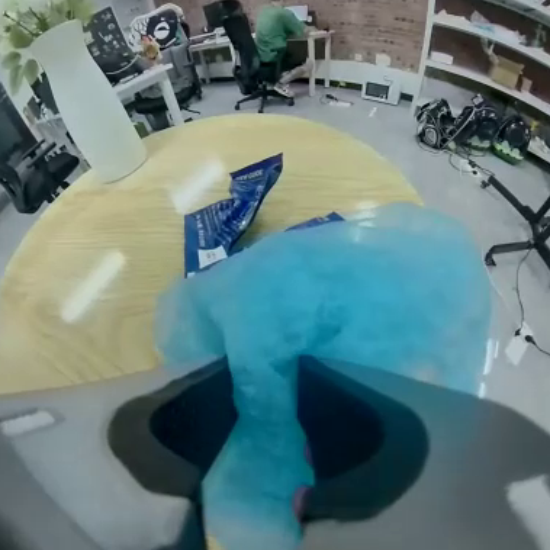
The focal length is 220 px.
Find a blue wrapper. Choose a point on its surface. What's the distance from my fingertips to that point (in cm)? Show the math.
Where the fingertips would meet: at (254, 353), depth ≈ 10.7 cm
Blue wrapper: at (234, 212), depth ≈ 18.6 cm
Ahead = object depth − fingertip depth = 18.6 − 10.7 = 7.9 cm
Right of the fingertips ≈ -2.2 cm
Down from the fingertips ≈ -8.6 cm
Total distance = √(ahead² + right² + down²) = √(7.9² + (-2.2)² + (-8.6)²) = 11.9 cm
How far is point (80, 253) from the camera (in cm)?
22.3
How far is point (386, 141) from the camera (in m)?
1.608
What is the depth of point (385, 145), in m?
1.566
